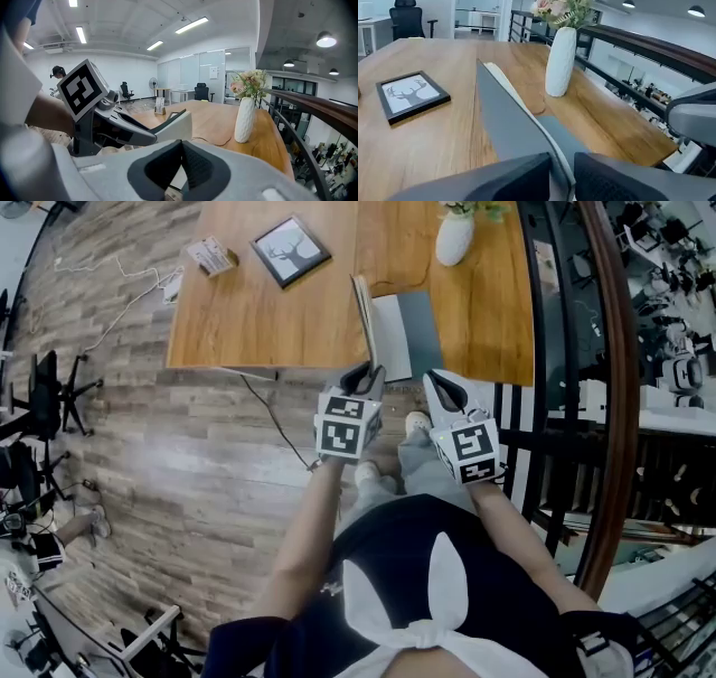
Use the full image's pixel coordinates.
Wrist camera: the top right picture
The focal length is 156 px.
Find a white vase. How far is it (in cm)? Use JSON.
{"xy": [561, 62], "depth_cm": 42.5}
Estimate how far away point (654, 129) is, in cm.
40.6
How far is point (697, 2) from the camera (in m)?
3.47
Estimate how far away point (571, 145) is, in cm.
29.5
